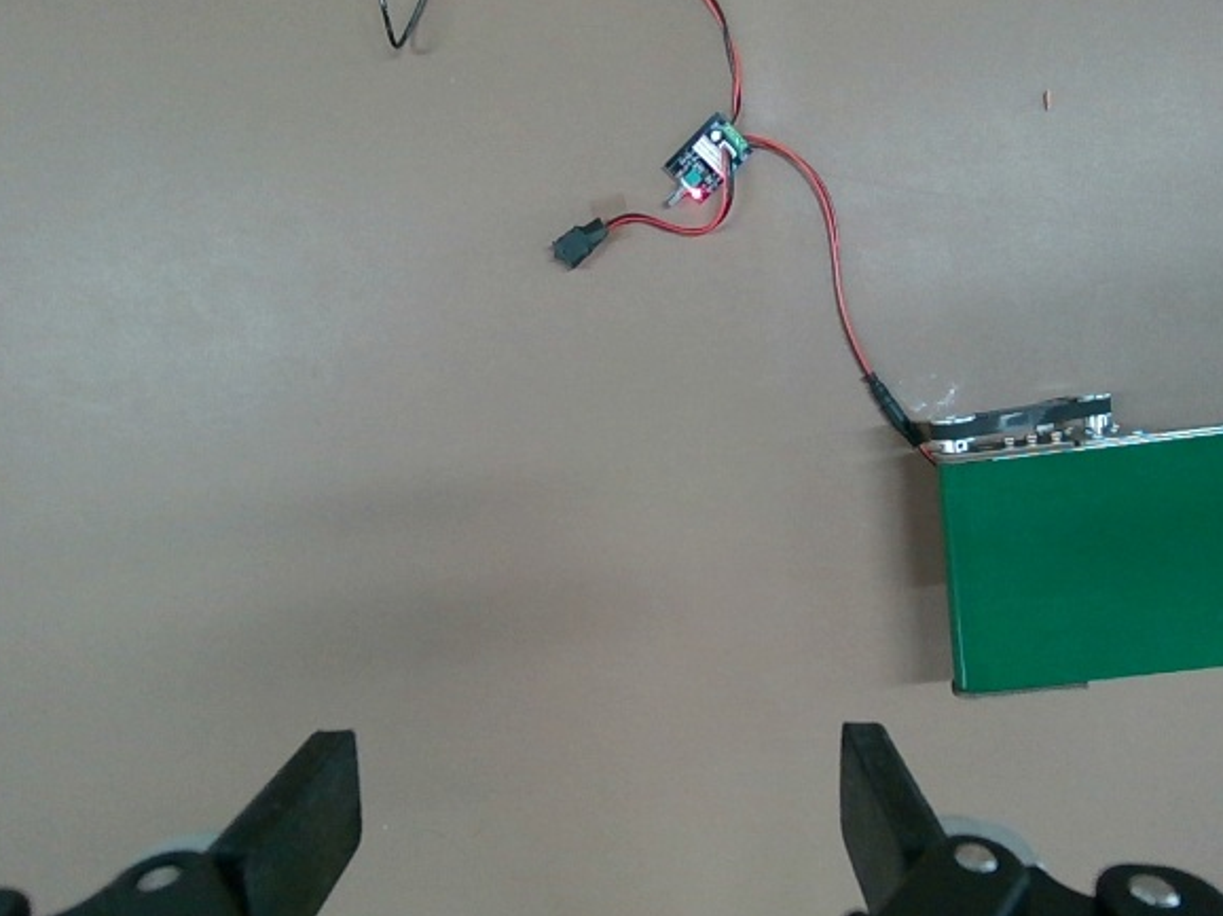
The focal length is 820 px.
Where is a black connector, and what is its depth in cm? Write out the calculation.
Position in the image: (576, 242)
Endpoints: (559, 261), (600, 220)
Size in pixels = sqrt((600 - 559)**2 + (261 - 220)**2) = 58 px
Actual size ~ 3.8 cm
Distance = focal length * actual size / size in pixels = 820 * 3.8 / 58 = 53.7 cm
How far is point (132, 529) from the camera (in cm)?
59.9
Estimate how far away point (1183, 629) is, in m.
0.503
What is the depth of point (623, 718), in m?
0.603
